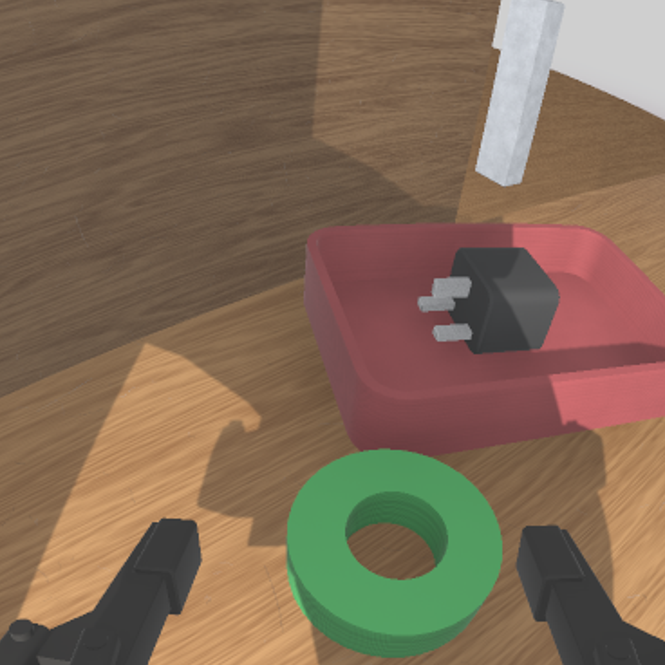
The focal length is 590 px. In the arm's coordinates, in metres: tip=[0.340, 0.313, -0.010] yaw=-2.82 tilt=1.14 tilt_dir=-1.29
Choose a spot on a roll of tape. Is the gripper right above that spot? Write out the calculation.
Roll of tape: pixel (374, 600)
Spot straight below the gripper: (344, 617)
Gap right in the image ≈ 0.008 m
Gap up in the image ≈ 0.006 m
Image right, in the arm's axes = (cos(yaw), sin(yaw)) = (cos(-2.82), sin(-2.82)) = (-0.949, -0.316)
Image up, in the arm's axes = (-sin(yaw), cos(yaw)) = (0.316, -0.949)
Move = gap right · image right + gap up · image up = 0.008 · (-0.949, -0.316) + 0.006 · (0.316, -0.949) = (-0.006, -0.008) m
Goal = tip + move = (0.340, 0.313) + (-0.006, -0.008) = (0.334, 0.305) m
Distance to move = √((-0.006)² + (-0.008)²) = 0.010 m
Lined up (within 0.02 m)? 0.010 < 0.02, so yes
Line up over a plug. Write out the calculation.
Plug: pixel (494, 300)
Spot straight below the gripper: (344, 617)
Gap right in the image ≈ 0.057 m
Gap up in the image ≈ 0.134 m
Image right, in the arm's axes = (cos(yaw), sin(yaw)) = (cos(-2.82), sin(-2.82)) = (-0.949, -0.316)
Image up, in the arm's axes = (-sin(yaw), cos(yaw)) = (0.316, -0.949)
Move = gap right · image right + gap up · image up = 0.057 · (-0.949, -0.316) + 0.134 · (0.316, -0.949) = (-0.012, -0.145) m
Goal = tip + move = (0.340, 0.313) + (-0.012, -0.145) = (0.328, 0.168) m
Distance to move = √((-0.012)² + (-0.145)²) = 0.145 m
Already lined up (within 0.02 m)? 0.145 ≥ 0.02, so no
